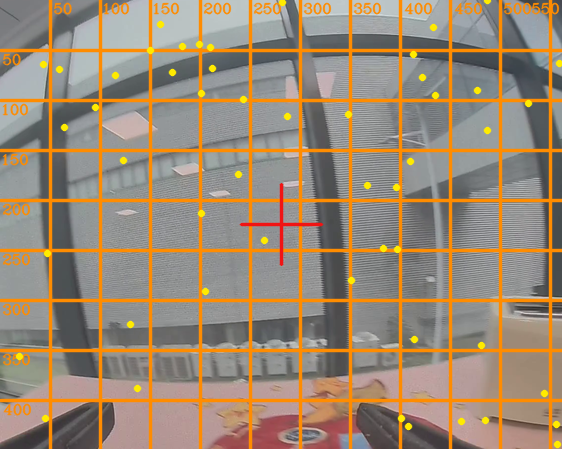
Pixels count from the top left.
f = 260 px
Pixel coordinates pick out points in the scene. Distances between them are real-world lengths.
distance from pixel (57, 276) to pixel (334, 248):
146.8 cm
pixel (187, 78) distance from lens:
122.5 cm
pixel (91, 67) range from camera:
122.2 cm
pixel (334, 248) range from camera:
109.3 cm
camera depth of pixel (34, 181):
118.0 cm
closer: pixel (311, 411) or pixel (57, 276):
pixel (311, 411)
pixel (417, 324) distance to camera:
108.5 cm
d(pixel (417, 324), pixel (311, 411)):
97.8 cm
